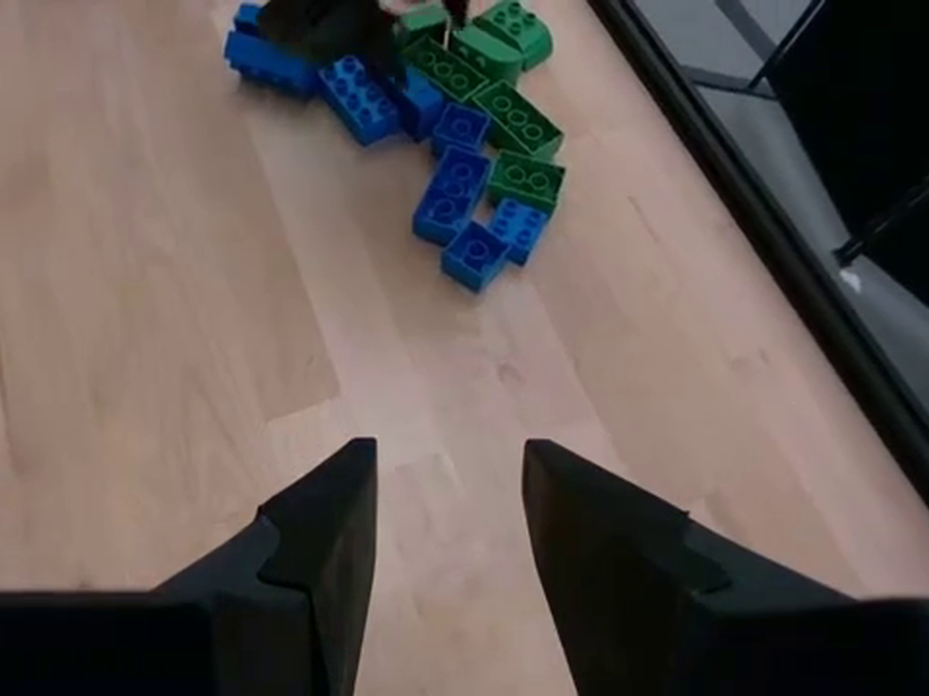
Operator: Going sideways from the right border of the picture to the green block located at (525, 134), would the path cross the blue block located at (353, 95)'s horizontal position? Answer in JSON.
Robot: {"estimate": "no"}
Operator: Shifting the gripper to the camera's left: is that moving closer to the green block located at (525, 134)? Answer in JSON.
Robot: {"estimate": "no"}
